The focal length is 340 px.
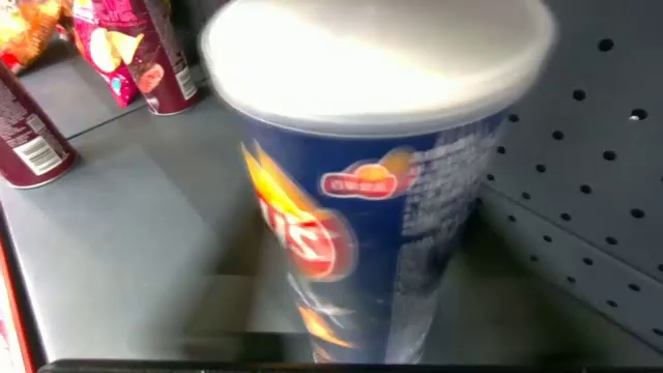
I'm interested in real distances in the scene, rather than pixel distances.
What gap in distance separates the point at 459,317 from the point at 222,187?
23.7 centimetres

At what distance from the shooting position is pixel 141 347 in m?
0.232

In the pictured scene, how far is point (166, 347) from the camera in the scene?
0.231 meters

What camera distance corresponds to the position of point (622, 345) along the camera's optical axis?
0.720 ft

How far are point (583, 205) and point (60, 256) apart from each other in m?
0.390

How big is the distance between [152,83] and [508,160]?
1.227ft

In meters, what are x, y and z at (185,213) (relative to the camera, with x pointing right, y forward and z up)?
(-0.134, 0.313, -0.023)

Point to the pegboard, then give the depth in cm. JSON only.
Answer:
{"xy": [600, 155], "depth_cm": 18.5}

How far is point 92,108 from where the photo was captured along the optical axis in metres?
0.447

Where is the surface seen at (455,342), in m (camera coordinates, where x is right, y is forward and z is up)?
(0.081, 0.227, -0.102)

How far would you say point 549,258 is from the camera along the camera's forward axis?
0.786 ft

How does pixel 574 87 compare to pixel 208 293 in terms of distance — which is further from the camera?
pixel 208 293

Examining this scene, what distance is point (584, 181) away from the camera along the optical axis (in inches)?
7.77

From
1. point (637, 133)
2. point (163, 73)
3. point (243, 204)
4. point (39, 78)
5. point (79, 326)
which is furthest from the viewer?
point (39, 78)

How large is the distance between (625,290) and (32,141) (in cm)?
49.0

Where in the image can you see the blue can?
(383, 207)

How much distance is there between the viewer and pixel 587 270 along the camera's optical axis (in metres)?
0.223

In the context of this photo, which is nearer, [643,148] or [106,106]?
[643,148]

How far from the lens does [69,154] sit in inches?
14.24
